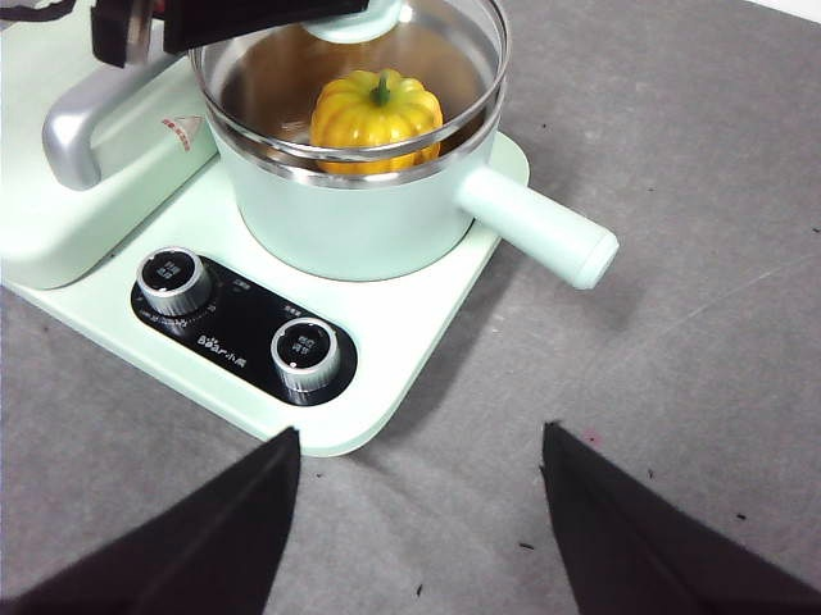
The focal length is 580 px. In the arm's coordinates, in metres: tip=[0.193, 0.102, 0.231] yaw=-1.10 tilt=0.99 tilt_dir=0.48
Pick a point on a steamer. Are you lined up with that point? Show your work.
Steamer: at (361, 218)
Going straight down, the gripper lands at: (419, 607)
Error right in the image: about -0.031 m
Error up in the image: about 0.153 m
Image right, in the arm's axes = (cos(yaw), sin(yaw)) = (cos(-1.10), sin(-1.10)) = (0.454, -0.891)
Image up, in the arm's axes = (-sin(yaw), cos(yaw)) = (0.891, 0.454)
Move = error right * image right + error up * image up = -0.031 * (0.454, -0.891) + 0.153 * (0.891, 0.454) = (0.122, 0.097) m
Target = tip + move = (0.193, 0.102) + (0.122, 0.097) = (0.315, 0.199) m
Length of the move = sqrt(0.122^2 + 0.097^2) = 0.156 m
Lined up (within 0.02 m)? 0.156 >= 0.02, so no
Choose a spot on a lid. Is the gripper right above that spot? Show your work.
Lid: at (475, 39)
Going straight down, the gripper lands at: (419, 607)
Error right in the image: about 0.026 m
Error up in the image: about 0.252 m
Image right, in the arm's axes = (cos(yaw), sin(yaw)) = (cos(-1.10), sin(-1.10)) = (0.454, -0.891)
Image up, in the arm's axes = (-sin(yaw), cos(yaw)) = (0.891, 0.454)
Move = error right * image right + error up * image up = 0.026 * (0.454, -0.891) + 0.252 * (0.891, 0.454) = (0.236, 0.091) m
Target = tip + move = (0.193, 0.102) + (0.236, 0.091) = (0.429, 0.193) m
Length of the move = sqrt(0.236^2 + 0.091^2) = 0.253 m
Lined up (within 0.02 m)? 0.253 >= 0.02, so no
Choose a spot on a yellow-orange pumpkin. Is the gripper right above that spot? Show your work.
Yellow-orange pumpkin: at (375, 115)
Going straight down, the gripper lands at: (419, 607)
Error right in the image: about -0.029 m
Error up in the image: about 0.235 m
Image right, in the arm's axes = (cos(yaw), sin(yaw)) = (cos(-1.10), sin(-1.10)) = (0.454, -0.891)
Image up, in the arm's axes = (-sin(yaw), cos(yaw)) = (0.891, 0.454)
Move = error right * image right + error up * image up = -0.029 * (0.454, -0.891) + 0.235 * (0.891, 0.454) = (0.196, 0.133) m
Target = tip + move = (0.193, 0.102) + (0.196, 0.133) = (0.389, 0.235) m
Length of the move = sqrt(0.196^2 + 0.133^2) = 0.237 m
Lined up (within 0.02 m)? 0.237 >= 0.02, so no
